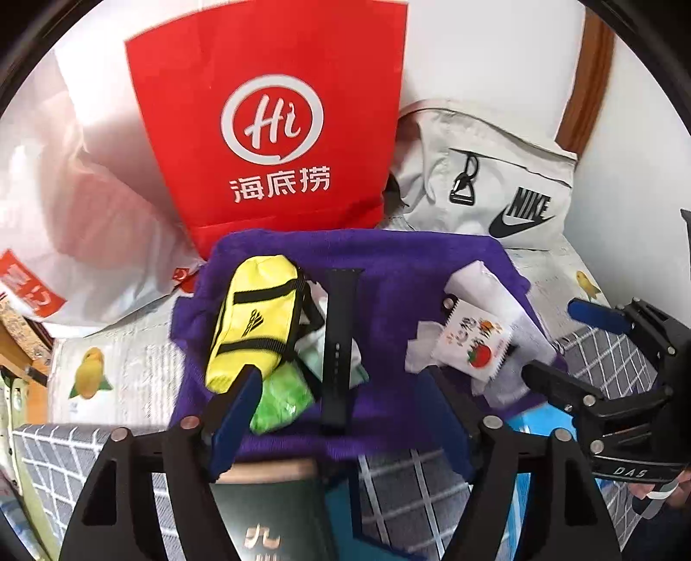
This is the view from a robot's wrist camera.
farther from viewpoint pixel [487, 280] vs pixel [443, 420]: pixel [487, 280]
lens-to-pixel [284, 369] distance: 191 mm
range to pixel [298, 296]: 186 mm
point-to-point distance pixel [487, 280]–pixel [298, 296]: 190 mm
pixel [401, 294] to pixel [147, 161] straight line: 330 mm
estimated 3D distance, pixel [443, 420] to pixel [284, 369]: 138 mm
